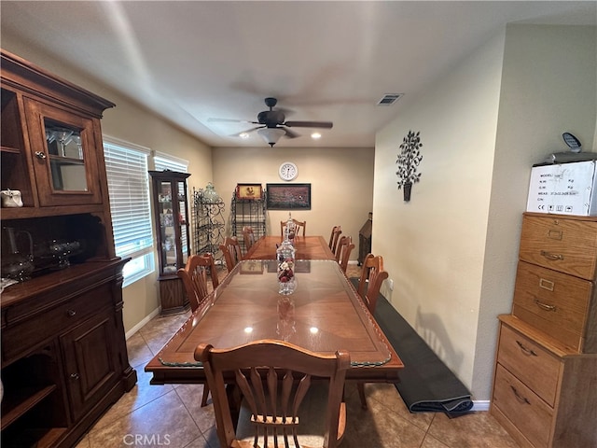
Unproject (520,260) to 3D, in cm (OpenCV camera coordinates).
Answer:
(140, 23, 155)

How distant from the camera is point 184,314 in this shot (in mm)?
3076

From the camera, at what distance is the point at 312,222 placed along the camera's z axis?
524 centimetres

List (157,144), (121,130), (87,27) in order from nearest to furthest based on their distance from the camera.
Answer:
(87,27) < (121,130) < (157,144)

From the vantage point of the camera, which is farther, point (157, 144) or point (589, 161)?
point (157, 144)

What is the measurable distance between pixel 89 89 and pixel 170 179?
1.13 m

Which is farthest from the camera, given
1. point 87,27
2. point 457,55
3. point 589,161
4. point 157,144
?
point 157,144

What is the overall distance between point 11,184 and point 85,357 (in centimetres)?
110

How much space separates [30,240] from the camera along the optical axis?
1.53 meters

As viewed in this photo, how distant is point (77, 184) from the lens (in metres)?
1.60

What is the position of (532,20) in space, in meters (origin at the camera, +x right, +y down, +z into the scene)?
(1.31, -1.14, 1.38)

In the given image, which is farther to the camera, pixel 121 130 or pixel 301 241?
pixel 301 241

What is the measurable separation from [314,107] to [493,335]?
8.37ft

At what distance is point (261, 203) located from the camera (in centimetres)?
515

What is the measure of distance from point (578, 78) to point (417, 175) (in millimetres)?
1196

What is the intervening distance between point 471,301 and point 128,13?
2.69m

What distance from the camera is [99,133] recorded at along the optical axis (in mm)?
1709

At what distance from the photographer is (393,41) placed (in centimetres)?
154

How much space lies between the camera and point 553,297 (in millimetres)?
1340

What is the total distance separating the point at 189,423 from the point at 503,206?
246 cm

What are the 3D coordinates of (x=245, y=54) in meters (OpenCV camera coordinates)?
(-0.36, -1.16, 1.68)

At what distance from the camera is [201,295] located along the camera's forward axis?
71.2 inches

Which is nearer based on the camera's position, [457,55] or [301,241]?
[457,55]
